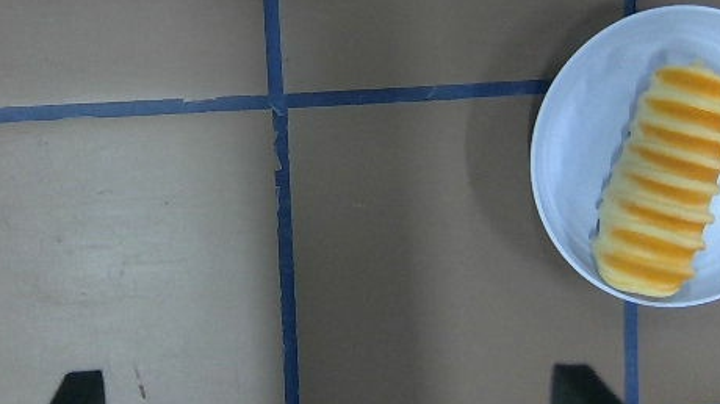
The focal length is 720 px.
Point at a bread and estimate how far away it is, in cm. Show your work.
Position in the image: (669, 202)
Edges: (630, 294), (702, 65)
Apparent size = √((702 - 630)² + (294 - 65)²) = 240 px
True size ≈ 15.7 cm
Distance = focal length × true size / apparent size = 720 × 15.7 / 240 = 47.1 cm
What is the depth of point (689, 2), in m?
0.486
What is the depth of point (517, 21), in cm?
48.6
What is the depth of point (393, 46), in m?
0.486
